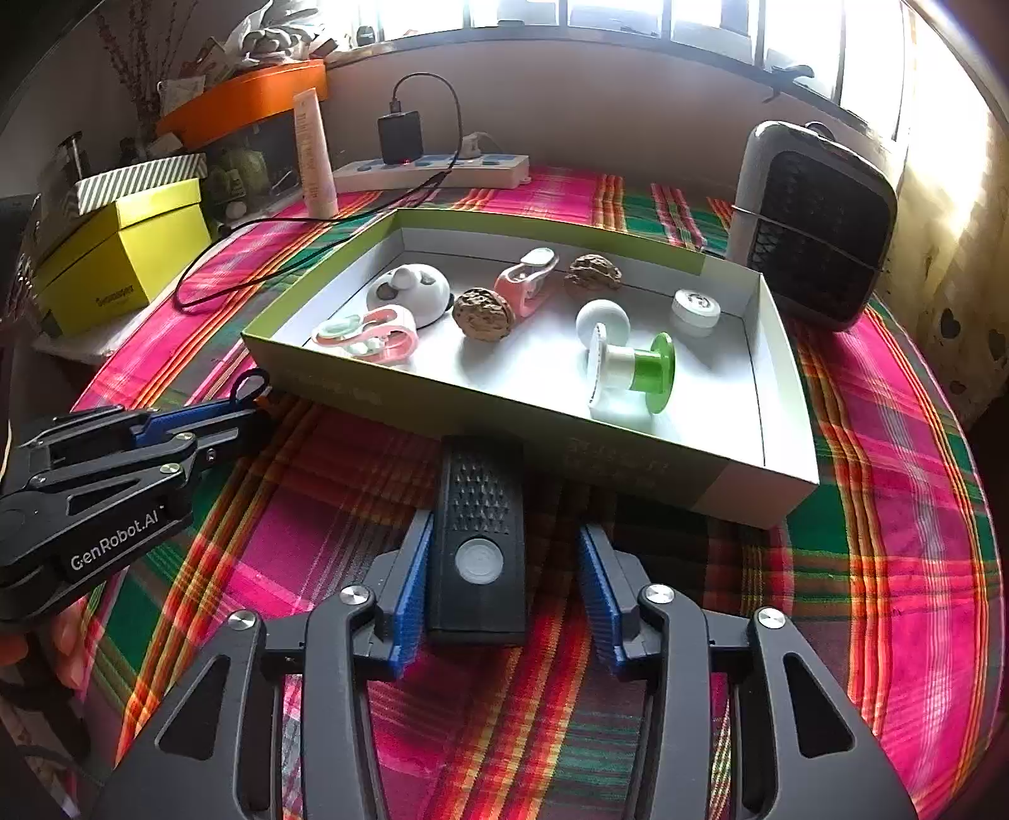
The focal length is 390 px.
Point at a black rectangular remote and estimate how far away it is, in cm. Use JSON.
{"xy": [478, 550], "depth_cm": 10.1}
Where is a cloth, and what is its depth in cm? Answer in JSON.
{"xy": [495, 707], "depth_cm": 9.1}
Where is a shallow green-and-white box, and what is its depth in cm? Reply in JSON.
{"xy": [702, 468], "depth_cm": 10.8}
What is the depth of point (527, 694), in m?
0.094
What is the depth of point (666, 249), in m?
0.192
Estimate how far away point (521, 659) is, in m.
0.101
